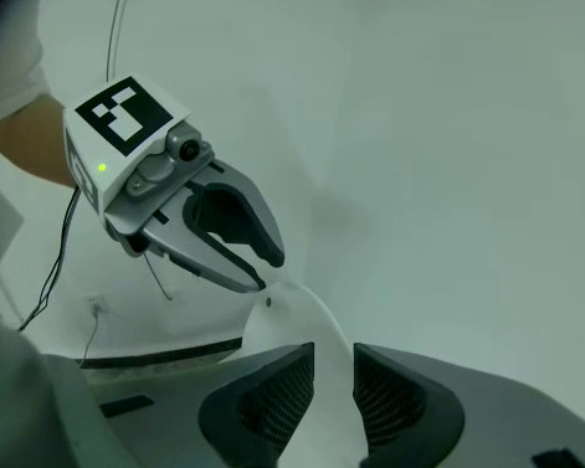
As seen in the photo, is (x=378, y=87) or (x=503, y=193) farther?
(x=378, y=87)

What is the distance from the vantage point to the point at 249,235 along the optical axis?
17.3 centimetres

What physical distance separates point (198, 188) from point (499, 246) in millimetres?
436

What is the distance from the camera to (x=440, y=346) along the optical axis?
29.1cm

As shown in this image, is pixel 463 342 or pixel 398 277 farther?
pixel 398 277

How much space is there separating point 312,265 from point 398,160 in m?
0.53

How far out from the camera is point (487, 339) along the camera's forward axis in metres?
0.20

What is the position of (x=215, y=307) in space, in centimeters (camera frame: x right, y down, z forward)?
(-35.0, 31.4, 79.1)

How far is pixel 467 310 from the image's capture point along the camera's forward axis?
0.25 m

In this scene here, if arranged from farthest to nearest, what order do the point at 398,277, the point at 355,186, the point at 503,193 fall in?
the point at 355,186 → the point at 398,277 → the point at 503,193

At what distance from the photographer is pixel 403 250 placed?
0.41 m

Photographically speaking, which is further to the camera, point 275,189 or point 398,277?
point 275,189

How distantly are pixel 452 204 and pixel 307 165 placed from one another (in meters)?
0.51

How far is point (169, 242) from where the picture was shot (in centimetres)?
12.7

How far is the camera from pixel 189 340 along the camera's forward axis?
2.635ft

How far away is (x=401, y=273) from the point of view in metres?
0.41

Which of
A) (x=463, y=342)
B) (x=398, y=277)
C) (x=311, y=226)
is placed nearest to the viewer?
(x=463, y=342)

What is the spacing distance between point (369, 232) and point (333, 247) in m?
0.18

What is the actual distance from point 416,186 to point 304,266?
0.61 m

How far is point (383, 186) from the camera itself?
462mm

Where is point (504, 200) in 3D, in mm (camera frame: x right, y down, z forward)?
(352, -71, 196)

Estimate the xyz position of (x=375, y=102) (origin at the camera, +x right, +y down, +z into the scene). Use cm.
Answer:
(22.7, -40.1, 47.2)

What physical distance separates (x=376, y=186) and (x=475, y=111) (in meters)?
0.30
